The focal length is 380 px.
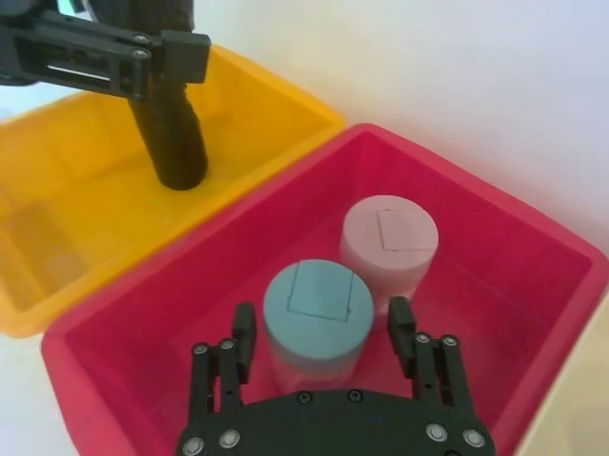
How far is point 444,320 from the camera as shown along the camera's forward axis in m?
0.246

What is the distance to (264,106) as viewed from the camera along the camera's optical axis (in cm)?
32.0

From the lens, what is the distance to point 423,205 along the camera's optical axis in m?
0.263

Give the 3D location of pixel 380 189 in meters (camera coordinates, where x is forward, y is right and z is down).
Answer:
(0.285, 0.056, -0.029)

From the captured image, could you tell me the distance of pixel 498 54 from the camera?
0.754 feet

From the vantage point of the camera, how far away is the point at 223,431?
0.102 metres

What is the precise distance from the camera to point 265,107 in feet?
1.049

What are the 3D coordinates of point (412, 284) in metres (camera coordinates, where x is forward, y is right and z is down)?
(0.200, 0.057, 0.030)

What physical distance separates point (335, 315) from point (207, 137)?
256 mm

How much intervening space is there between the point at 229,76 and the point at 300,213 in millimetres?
153

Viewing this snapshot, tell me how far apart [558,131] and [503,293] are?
109 millimetres

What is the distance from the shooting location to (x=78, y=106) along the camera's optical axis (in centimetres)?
29.3

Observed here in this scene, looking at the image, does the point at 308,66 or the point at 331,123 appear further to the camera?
the point at 308,66

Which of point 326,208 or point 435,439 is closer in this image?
point 435,439

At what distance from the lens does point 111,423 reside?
0.147 m

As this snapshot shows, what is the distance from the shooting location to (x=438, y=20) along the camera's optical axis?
0.244 m

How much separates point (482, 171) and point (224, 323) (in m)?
0.218

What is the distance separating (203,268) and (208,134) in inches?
7.25

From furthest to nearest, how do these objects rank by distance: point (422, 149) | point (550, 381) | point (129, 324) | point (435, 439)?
point (422, 149) > point (129, 324) > point (550, 381) > point (435, 439)

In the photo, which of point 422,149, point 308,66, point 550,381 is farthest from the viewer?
point 308,66

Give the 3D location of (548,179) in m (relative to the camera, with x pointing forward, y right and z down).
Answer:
(0.251, 0.164, -0.033)

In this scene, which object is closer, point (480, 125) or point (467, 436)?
point (467, 436)
